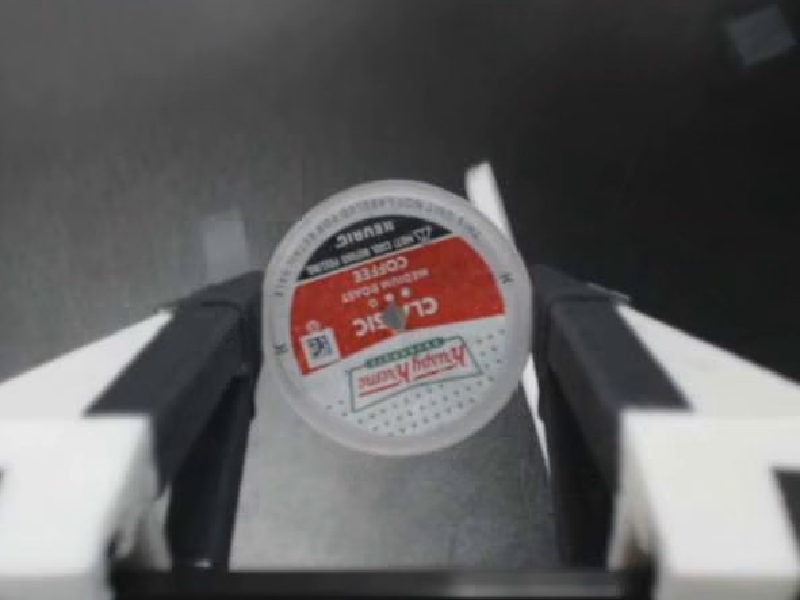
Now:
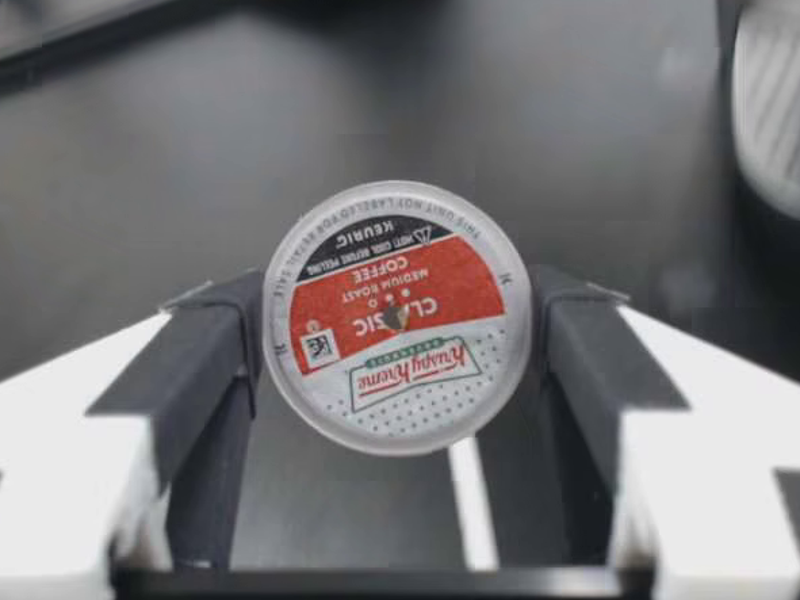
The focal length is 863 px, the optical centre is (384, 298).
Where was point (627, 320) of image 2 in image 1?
on the gripper
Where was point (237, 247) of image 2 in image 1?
[202, 38]
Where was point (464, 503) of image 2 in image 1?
hidden
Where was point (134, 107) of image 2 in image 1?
out of view
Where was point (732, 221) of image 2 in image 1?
out of view
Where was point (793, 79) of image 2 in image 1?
out of view
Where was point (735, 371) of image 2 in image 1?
on the gripper
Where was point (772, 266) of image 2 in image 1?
out of view
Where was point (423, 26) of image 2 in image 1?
out of view
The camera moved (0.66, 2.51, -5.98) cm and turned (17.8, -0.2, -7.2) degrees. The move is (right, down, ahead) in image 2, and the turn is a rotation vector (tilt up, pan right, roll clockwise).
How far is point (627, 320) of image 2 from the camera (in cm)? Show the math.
Match in image 1: it moves with the camera, so can't triangulate
Estimated depth ≈ 9.6 cm
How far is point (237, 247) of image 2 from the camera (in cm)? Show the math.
Match in image 1: (202, 38)
Lens distortion: small
Without the rotation = (202, 38) rotated by (-17.8, 0.2, 7.2) degrees = (229, 294)
Shift in y = 294 - 247 = 47 px
Pixels from centre = 294 - 298 = -4 px
Depth = (focal length * move down - pixels from centre * move ahead) / shift = (863 * 2.51 - (-4) * (-5.98)) / 47 = (2166.13 - 23.92) / 47 = 2142.21 / 47 = 45.6 cm
